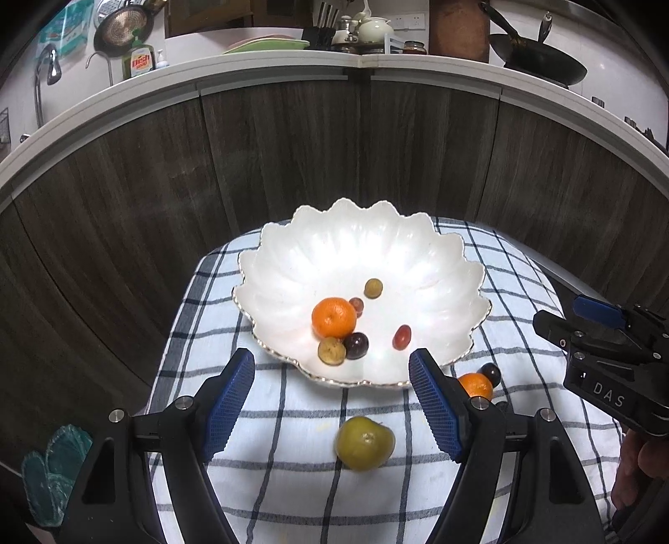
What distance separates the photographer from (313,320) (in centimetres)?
26.1

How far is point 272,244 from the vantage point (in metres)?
0.325

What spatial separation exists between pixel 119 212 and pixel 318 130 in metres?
0.487

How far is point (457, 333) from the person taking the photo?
0.235 metres

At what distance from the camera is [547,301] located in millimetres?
291

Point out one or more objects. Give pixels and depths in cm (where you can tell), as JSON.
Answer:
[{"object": "green plum", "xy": [364, 442], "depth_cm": 16.3}, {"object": "white scalloped bowl", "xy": [418, 259], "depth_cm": 34.8}, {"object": "mandarin", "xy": [334, 317], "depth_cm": 25.3}, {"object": "wok", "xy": [540, 56]}, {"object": "checked cloth", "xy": [271, 481], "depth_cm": 17.0}]

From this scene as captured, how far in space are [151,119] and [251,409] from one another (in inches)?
18.27

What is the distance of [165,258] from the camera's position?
1.456 ft

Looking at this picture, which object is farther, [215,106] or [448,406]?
[215,106]

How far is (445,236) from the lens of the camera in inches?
12.65

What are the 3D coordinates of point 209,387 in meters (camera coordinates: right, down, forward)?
(-0.044, 0.038, 0.082)

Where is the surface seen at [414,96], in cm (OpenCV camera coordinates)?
(20.3, -45.5, 47.1)

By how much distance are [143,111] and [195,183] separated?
0.187 m

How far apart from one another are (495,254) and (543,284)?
4.10 inches

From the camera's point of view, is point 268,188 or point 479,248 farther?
point 268,188

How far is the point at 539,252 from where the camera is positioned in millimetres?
455

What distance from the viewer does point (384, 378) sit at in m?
0.225

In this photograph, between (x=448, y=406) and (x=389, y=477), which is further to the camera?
(x=389, y=477)
